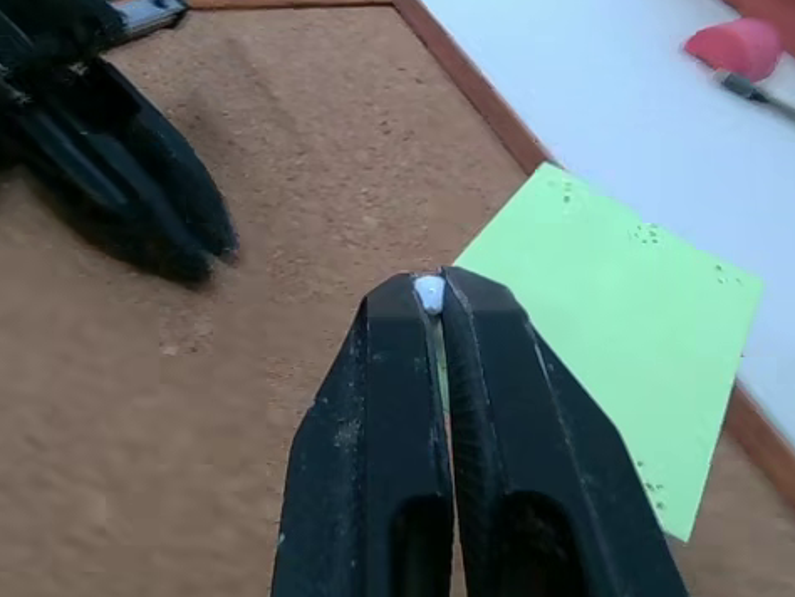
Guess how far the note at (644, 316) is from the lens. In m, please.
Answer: The camera is 0.144 m from the note at (644, 316).
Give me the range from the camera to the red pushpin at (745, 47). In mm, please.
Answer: Maybe 406 mm.
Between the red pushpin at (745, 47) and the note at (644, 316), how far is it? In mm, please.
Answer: It comes to 341 mm.
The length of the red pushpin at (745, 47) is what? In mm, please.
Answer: I'd say 53 mm.
